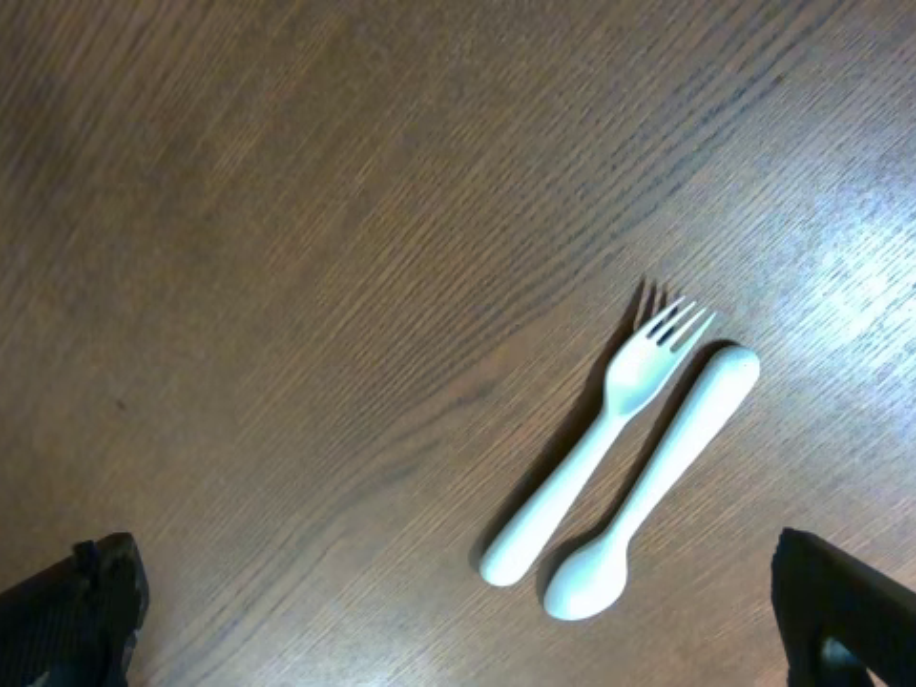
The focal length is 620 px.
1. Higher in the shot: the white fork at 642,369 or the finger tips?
In the shot, the white fork at 642,369 appears higher than the finger tips.
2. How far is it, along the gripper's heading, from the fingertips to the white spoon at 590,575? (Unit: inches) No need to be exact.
6 inches.
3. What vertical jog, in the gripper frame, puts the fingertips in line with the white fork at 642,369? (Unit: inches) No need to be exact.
For the arm to point straight at the white fork at 642,369, its up/down shift in the gripper's own frame is 2 inches down.
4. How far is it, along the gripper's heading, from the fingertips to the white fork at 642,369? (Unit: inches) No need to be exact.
6 inches.
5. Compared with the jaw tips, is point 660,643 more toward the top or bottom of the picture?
Point 660,643 is closer to the bottom edge than the jaw tips.
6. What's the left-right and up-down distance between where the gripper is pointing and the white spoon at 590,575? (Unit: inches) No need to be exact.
3 inches to the right and 6 inches down, roughly.
